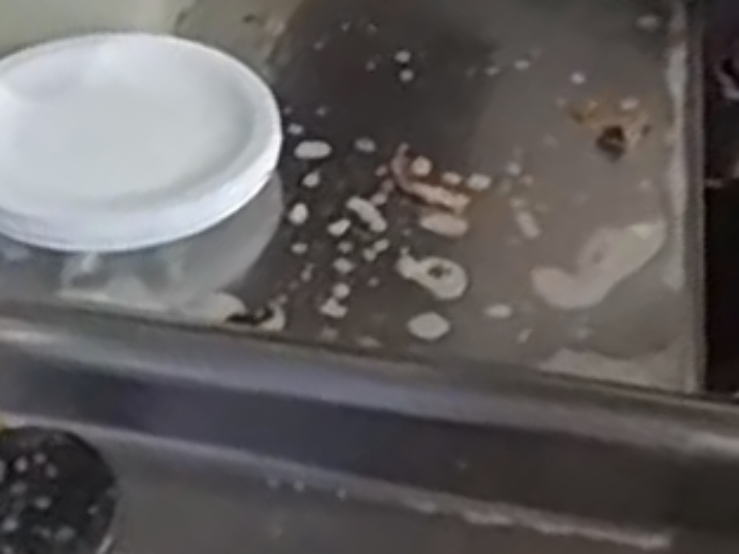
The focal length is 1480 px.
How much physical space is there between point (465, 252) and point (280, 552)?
201mm

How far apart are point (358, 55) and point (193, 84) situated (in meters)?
0.164

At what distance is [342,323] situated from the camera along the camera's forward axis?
29.89 inches

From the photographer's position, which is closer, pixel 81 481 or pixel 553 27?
pixel 81 481

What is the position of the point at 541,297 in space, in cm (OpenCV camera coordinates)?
(9.0, 1.0, 79.1)

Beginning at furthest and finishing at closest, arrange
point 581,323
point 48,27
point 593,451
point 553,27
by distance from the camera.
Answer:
point 553,27 → point 48,27 → point 581,323 → point 593,451

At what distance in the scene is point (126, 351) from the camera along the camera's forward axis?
2.398 ft

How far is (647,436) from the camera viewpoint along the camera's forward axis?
0.703m

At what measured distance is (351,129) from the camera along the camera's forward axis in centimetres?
89.0

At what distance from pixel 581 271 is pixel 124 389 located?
0.829 feet

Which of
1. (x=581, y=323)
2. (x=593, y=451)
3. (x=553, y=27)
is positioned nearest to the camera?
(x=593, y=451)

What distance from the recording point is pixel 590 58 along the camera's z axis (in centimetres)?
101.3

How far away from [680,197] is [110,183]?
0.319 m

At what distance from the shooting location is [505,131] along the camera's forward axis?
91.6 cm

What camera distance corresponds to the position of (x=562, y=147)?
912 mm

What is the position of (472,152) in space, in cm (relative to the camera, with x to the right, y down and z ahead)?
(6.3, -7.7, 92.1)

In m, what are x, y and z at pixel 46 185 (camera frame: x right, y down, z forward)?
(-0.174, -0.049, 0.787)

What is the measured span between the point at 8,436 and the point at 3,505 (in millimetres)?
42

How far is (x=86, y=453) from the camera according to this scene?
0.735 metres

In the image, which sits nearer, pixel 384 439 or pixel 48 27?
pixel 384 439

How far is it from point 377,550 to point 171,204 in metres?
0.223

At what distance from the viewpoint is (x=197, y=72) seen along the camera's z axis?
0.861 metres

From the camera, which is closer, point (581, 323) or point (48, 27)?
point (581, 323)
